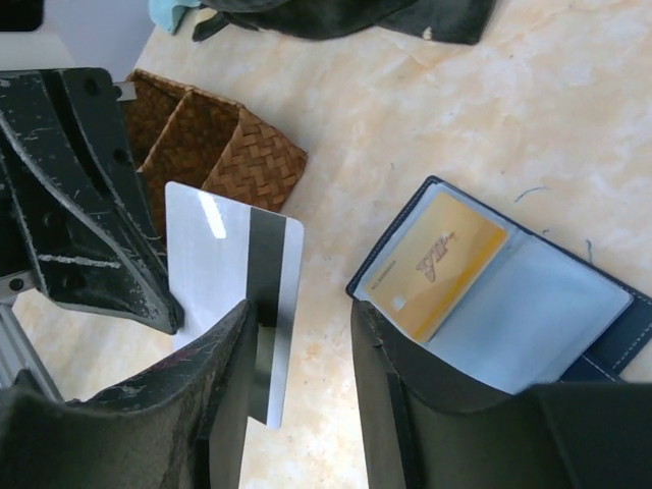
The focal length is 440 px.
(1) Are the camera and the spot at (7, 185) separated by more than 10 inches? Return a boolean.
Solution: false
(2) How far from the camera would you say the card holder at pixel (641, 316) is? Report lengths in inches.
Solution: 8.3 inches
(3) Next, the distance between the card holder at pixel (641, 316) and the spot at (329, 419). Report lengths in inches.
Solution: 7.5 inches
